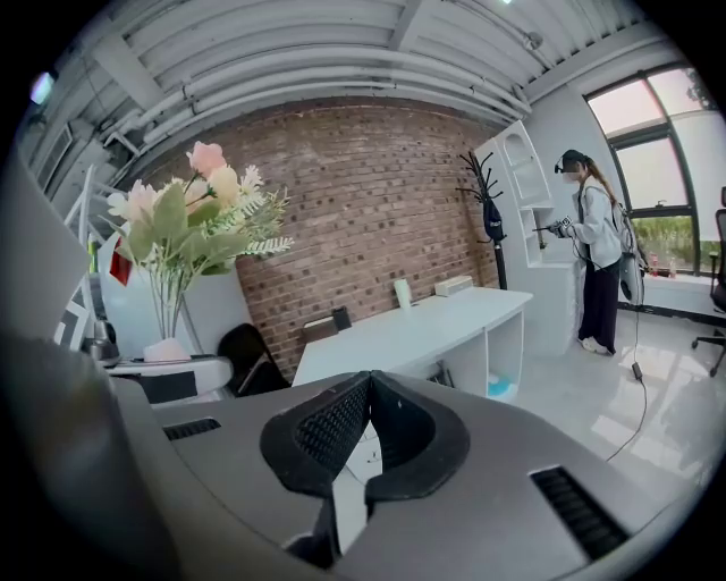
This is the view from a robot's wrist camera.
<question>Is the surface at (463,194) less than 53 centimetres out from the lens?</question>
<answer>Nope.</answer>
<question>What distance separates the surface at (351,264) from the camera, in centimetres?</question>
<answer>110.9</answer>
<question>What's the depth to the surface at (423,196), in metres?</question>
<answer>1.185</answer>
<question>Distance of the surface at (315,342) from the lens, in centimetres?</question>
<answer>96.0</answer>
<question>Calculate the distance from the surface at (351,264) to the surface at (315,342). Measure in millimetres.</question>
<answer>531</answer>
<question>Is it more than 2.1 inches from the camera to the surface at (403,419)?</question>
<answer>Yep.</answer>
